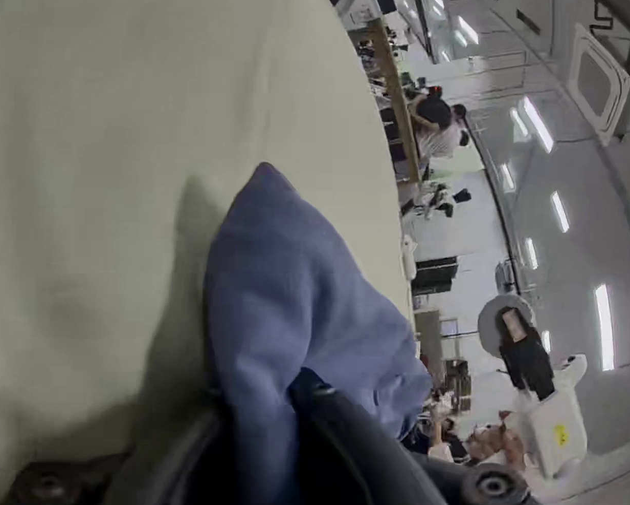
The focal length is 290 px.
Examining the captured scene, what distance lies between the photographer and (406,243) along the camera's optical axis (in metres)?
0.814

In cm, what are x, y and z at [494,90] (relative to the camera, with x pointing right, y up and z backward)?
(447.8, 373.3, -554.4)

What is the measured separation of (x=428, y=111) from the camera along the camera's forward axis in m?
3.268

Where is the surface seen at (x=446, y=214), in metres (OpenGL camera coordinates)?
(2.009, 0.552, -4.158)

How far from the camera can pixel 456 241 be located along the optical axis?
16.404 feet

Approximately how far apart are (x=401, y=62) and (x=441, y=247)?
462.0 cm

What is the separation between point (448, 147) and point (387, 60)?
2582mm

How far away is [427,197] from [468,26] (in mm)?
5707

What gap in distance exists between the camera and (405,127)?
188.9cm

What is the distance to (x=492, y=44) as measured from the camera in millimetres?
5350

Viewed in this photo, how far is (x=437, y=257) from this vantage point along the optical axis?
5.079m

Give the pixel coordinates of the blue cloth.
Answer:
[281,299]

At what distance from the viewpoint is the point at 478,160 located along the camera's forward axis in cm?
470.3

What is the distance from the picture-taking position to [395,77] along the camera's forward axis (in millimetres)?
1494
